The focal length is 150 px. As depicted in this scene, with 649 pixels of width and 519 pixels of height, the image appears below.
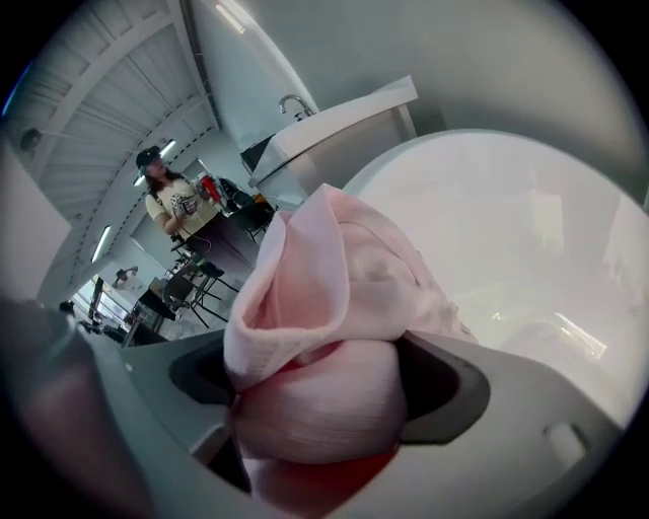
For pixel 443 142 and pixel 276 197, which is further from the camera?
pixel 276 197

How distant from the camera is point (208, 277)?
1352mm

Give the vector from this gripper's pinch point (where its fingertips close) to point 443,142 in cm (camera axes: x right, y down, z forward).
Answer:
(20.9, -24.9, 7.6)

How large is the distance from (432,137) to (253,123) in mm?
2126

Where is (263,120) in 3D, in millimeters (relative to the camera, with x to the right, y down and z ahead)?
(-621, -1397, 1175)

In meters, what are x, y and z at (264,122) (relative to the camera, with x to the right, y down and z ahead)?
(-0.611, -1.377, 1.187)

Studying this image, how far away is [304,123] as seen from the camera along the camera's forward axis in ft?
0.707

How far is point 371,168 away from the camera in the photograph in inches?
7.35

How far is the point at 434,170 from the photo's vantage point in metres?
0.189

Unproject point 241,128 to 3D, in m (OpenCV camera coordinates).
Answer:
(-1.297, -2.038, 1.797)

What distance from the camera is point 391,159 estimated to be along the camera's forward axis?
18.2 cm

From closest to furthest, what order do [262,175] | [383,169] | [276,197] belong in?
[383,169], [262,175], [276,197]

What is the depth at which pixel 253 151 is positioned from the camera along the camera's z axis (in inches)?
45.83

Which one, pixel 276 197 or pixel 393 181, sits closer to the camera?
pixel 393 181

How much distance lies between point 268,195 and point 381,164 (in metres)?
0.778

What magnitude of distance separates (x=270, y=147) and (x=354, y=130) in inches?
8.26

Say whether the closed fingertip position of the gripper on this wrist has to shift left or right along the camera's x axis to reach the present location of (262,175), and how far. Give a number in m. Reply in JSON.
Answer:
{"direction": "left", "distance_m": 0.206}

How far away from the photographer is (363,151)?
0.337 m

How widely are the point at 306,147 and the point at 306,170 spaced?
0.049 m

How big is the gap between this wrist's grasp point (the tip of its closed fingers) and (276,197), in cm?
63.8

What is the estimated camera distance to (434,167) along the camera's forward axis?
0.189 meters

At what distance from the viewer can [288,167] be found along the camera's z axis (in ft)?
0.870

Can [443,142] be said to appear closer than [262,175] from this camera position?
Yes

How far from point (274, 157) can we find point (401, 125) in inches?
16.36

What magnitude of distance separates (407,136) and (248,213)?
5.448ft

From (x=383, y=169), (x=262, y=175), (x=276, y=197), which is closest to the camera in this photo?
(x=383, y=169)
